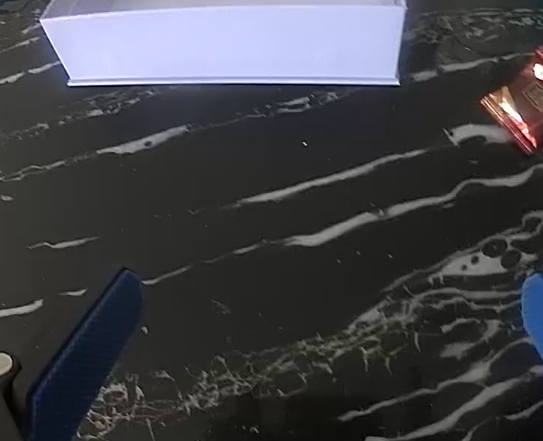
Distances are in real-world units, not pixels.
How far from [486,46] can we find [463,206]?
5.03 inches

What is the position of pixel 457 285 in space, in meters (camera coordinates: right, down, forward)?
(0.088, 0.034, 0.206)

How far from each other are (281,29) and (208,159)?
83 mm

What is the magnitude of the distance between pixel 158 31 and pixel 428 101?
0.541 feet

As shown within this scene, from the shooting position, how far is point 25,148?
27.3 cm

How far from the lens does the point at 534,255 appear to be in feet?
0.674

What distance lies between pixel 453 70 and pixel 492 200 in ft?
0.310

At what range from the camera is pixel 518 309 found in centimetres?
19.6

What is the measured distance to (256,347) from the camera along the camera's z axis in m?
0.207

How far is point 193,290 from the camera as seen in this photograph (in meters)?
0.222

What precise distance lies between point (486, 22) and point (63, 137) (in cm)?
30.4

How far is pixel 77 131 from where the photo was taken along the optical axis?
0.899 ft

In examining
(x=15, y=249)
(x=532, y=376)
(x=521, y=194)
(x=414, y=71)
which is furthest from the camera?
(x=414, y=71)

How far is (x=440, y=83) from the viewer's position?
25.8 centimetres

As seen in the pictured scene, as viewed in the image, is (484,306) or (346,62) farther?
(346,62)

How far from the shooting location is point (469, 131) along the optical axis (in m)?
0.241

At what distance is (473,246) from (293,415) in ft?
0.390

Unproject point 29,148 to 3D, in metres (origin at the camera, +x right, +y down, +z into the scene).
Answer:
(-0.163, -0.040, 0.273)

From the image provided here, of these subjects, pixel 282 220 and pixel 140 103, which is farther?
pixel 140 103

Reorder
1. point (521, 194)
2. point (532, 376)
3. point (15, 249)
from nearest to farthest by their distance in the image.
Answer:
point (532, 376) < point (521, 194) < point (15, 249)

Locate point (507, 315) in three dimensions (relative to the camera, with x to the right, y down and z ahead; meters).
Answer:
(0.110, 0.050, 0.196)

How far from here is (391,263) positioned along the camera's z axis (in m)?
0.215

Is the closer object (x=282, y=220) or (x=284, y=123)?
(x=282, y=220)
